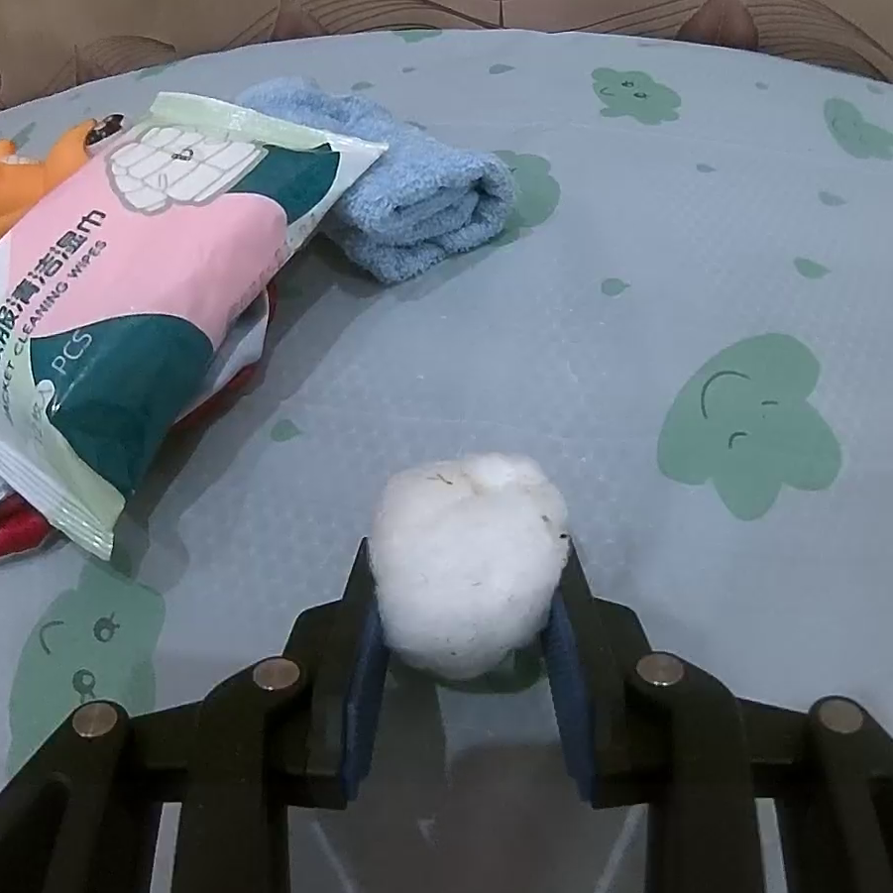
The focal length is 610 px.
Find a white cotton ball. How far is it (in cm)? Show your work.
Pixel: (469, 545)
Endpoints: (376, 584), (568, 550)
Span in the image = sqrt((568 - 376)^2 + (584 - 550)^2) = 195 px
Physical span: about 3.3 cm
Depth = focal length * physical span / span in the image = 610 * 3.3 / 195 = 10.3 cm
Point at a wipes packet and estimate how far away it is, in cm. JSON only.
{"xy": [89, 326], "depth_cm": 11.6}
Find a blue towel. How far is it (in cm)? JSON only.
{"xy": [430, 201], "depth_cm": 17.3}
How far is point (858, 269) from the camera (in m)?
0.182
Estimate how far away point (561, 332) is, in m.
0.170
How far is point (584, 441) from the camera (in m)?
0.146
